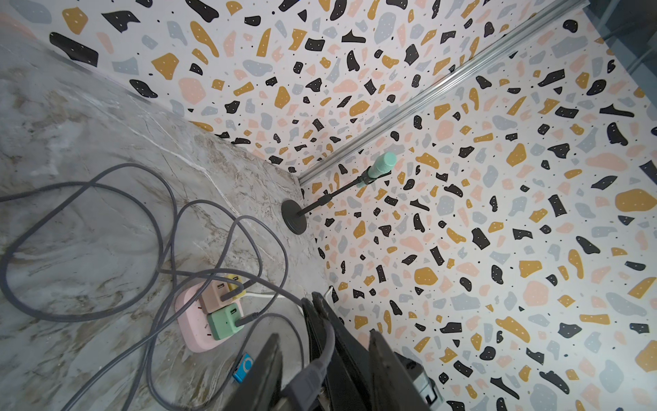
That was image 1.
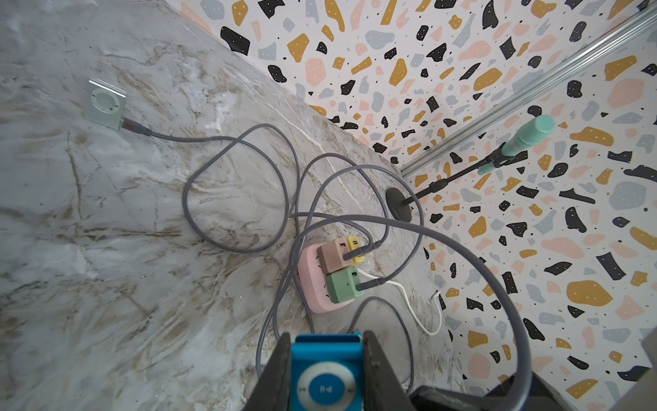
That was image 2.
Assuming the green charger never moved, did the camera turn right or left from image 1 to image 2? left
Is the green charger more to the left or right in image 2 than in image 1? right
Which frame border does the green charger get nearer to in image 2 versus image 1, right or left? right
